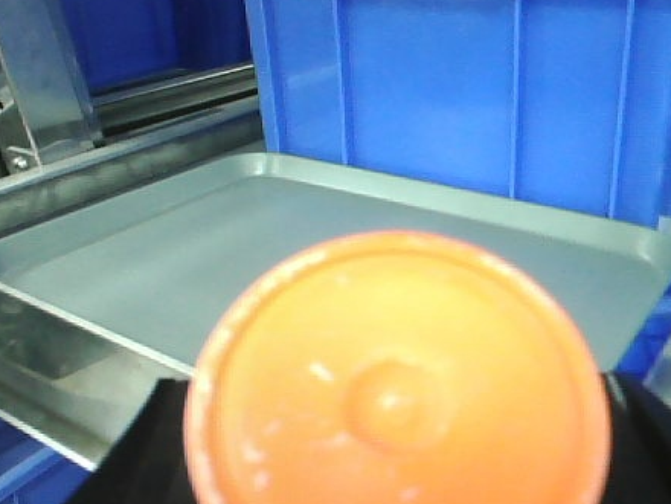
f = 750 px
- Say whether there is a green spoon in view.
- No, there isn't.
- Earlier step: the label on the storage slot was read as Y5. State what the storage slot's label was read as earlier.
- The storage slot's label was read as Y5.
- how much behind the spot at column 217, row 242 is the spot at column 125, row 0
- 338 millimeters
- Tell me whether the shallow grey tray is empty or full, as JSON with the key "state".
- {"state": "empty"}
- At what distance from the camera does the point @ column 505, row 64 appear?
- 460 millimeters
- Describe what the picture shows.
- A round, glossy orange object is close to the camera in front of a shallow grey tray, with metal framing and blue plastic panels behind.
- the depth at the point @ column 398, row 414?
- 90 millimeters
